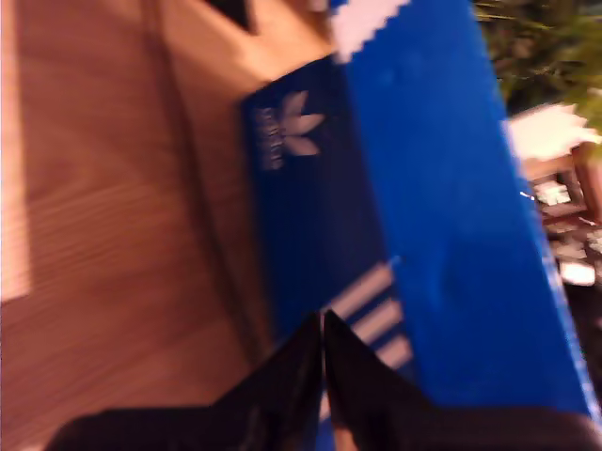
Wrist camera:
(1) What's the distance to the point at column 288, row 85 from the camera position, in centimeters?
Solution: 34.1 cm.
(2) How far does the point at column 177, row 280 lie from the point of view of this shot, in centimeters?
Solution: 25.2 cm.
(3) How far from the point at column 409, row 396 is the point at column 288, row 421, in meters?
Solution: 0.023 m.
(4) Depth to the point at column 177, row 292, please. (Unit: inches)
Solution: 9.8 in.
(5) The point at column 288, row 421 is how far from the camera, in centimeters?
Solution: 7.7 cm.
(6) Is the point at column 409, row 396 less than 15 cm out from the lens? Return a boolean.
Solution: True
